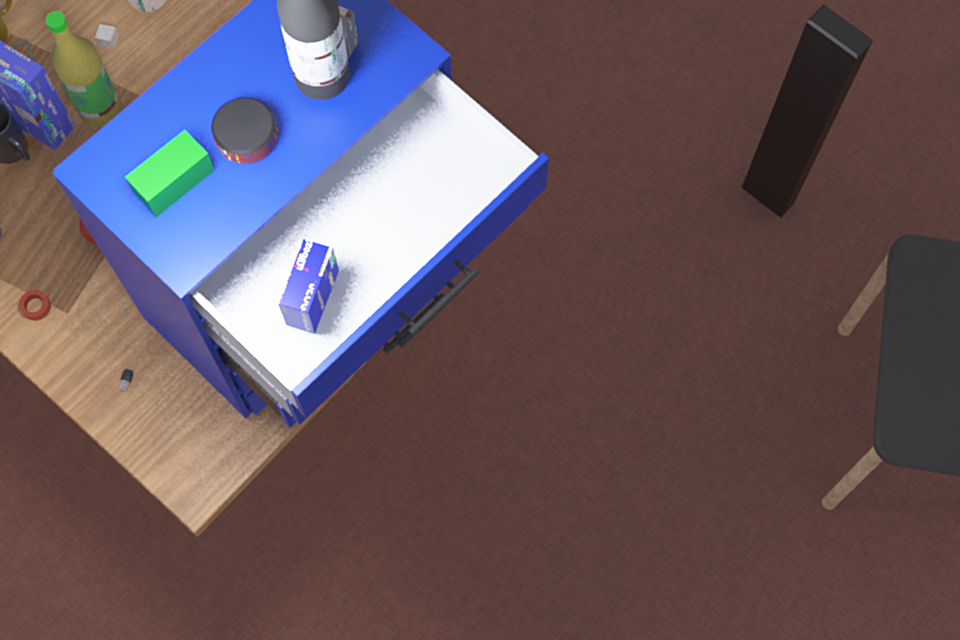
**Question:** Could you estimate how far the mug at (11, 139) is from the camera? Answer in feet. A rough figure will do.
**Answer:** Around 8 feet

**Question:** Distance between the box at (308, 286) and the mug at (11, 139) please
Answer in feet. A rough figure will do.
**Answer:** Around 3 feet

**Question:** Estimate the distance between the camera and the box at (308, 286). Answer in feet. A rough figure will do.
**Answer:** Around 6 feet

**Question:** Need the farther of the spot at pixel (233, 346) and the bottle at (83, 74) from the camera.
**Answer:** The bottle at (83, 74)

**Question:** In this image, which is closer: the block at (170, 173) or the spot at pixel (118, 69)?
**Answer:** The block at (170, 173)

**Question:** Estimate the extra distance from the camera to the spot at pixel (428, 26) compared with the spot at pixel (48, 298). Answer in feet. A rough figure will do.
**Answer:** Around 3 feet

**Question:** Checking: how far is the spot at pixel (431, 179) from my camera right now? Answer in feet. A rough figure will do.
**Answer:** Around 7 feet

